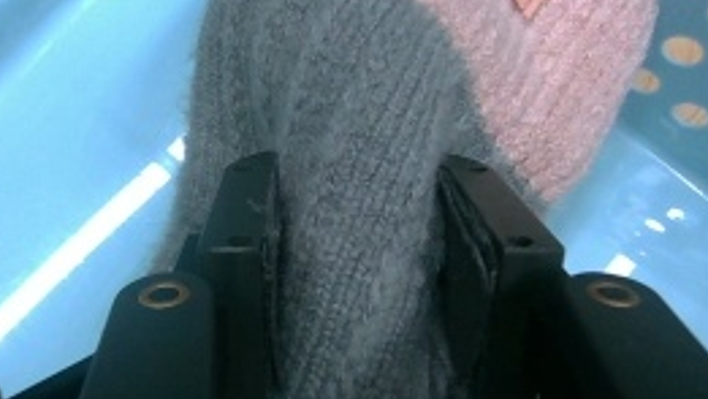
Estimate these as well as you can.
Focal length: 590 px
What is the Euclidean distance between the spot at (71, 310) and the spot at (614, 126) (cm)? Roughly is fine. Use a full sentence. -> The segment joining the spot at (71, 310) and the spot at (614, 126) has a length of 16 cm.
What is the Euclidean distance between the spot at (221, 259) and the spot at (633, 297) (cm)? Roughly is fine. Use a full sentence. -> The segment joining the spot at (221, 259) and the spot at (633, 297) has a length of 5 cm.
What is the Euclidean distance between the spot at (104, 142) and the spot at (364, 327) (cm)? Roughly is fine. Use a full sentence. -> The segment joining the spot at (104, 142) and the spot at (364, 327) has a length of 11 cm.
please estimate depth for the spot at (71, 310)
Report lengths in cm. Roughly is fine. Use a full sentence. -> The distance between the lens and the spot at (71, 310) is 15 cm.
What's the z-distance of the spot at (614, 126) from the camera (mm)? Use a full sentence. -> Along the camera's viewing axis, the spot at (614, 126) is 174 mm out.
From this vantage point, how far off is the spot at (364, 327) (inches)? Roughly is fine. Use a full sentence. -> The spot at (364, 327) lies at roughly 4 in from the camera.
